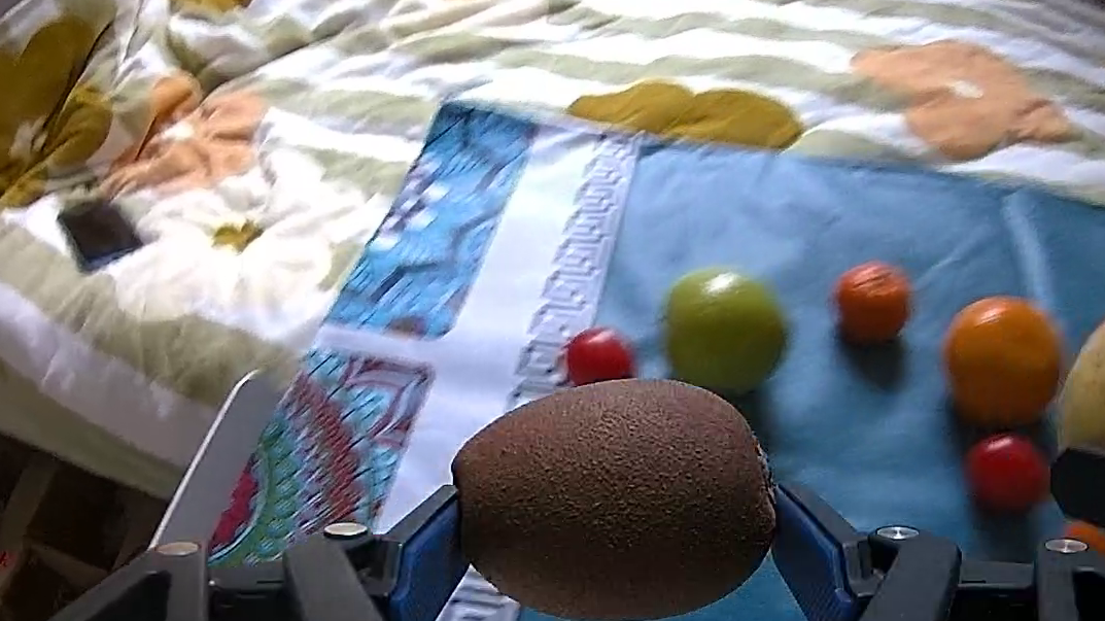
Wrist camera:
Which of the two, the brown kiwi at (x=622, y=496) or the phone at (x=96, y=228), is further from the camera? phone
Looking at the picture, what's the actual width of the brown kiwi at (x=622, y=496)? Give it in metres. Roughly is fine. 0.06
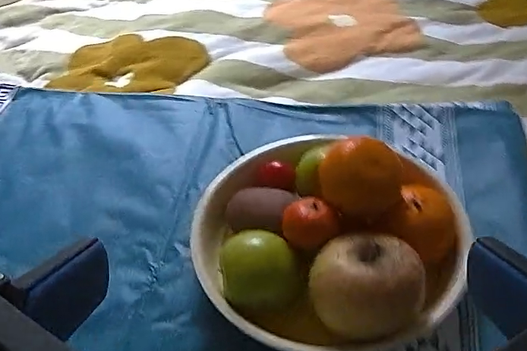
Looking at the picture, what's the actual width of the big orange at (x=358, y=171)? Give it in metres. Roughly is fine. 0.06
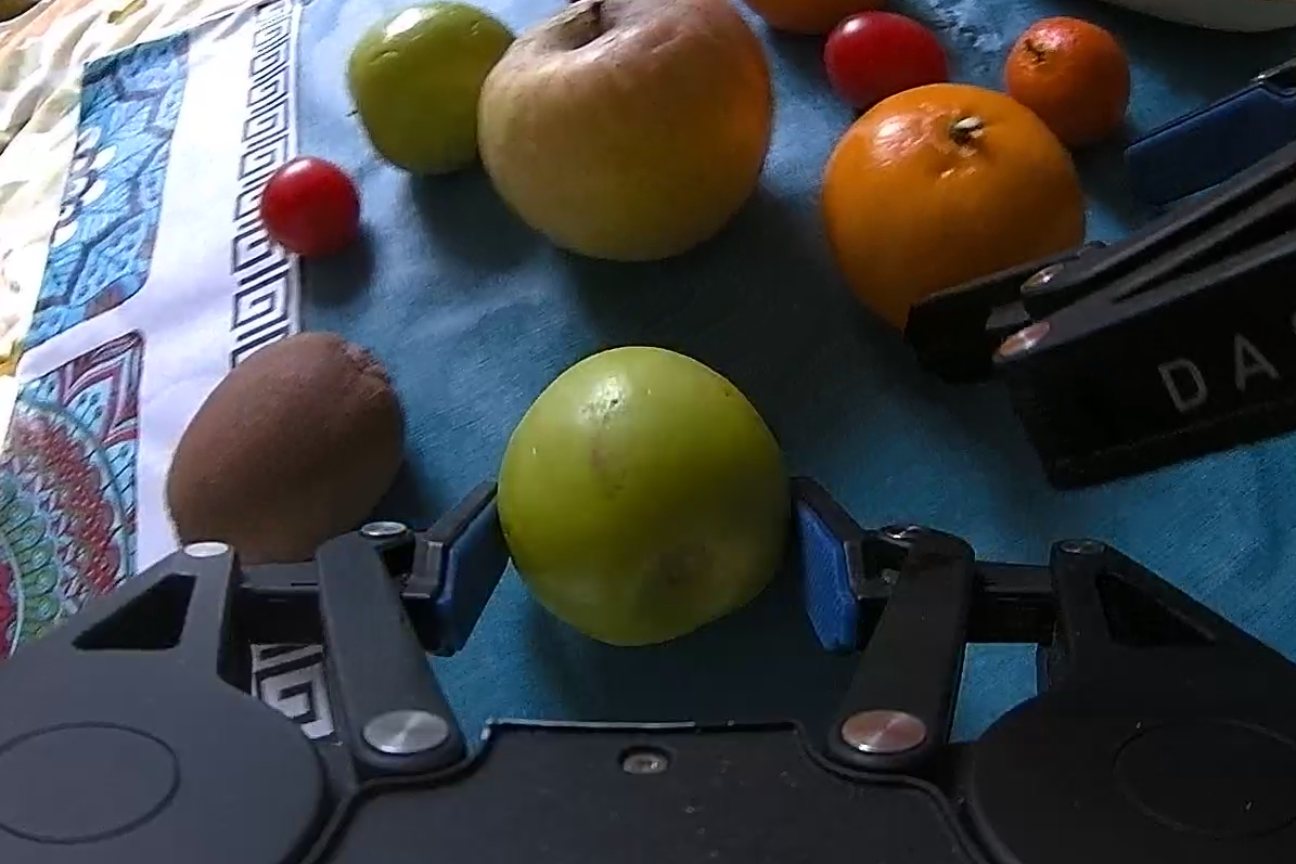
Looking at the picture, what's the actual width of the big yellow apple at (x=626, y=119)? Give it in metres. Roughly is fine. 0.07
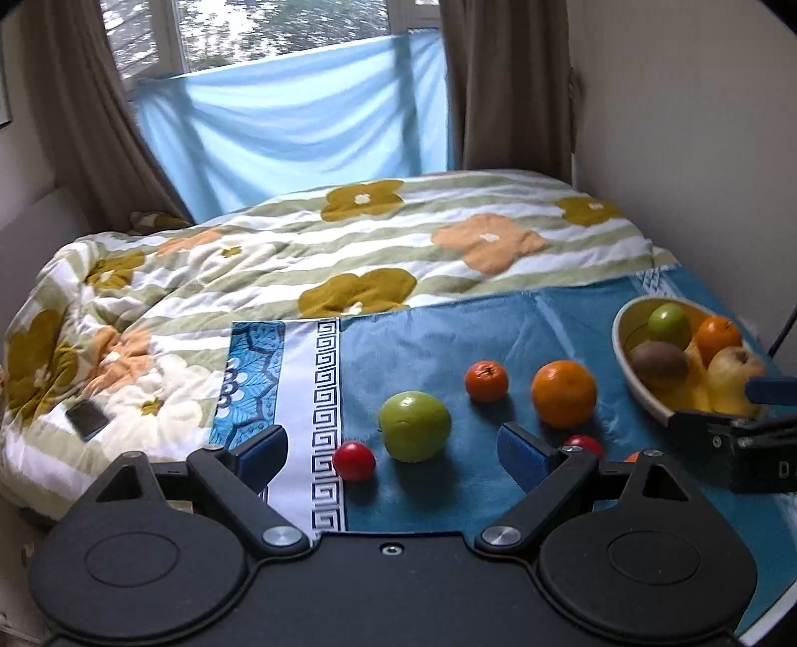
Looking at the picture, what's the actual width of the large green apple at (x=413, y=421)? Give it in metres. Roughly is fine. 0.05
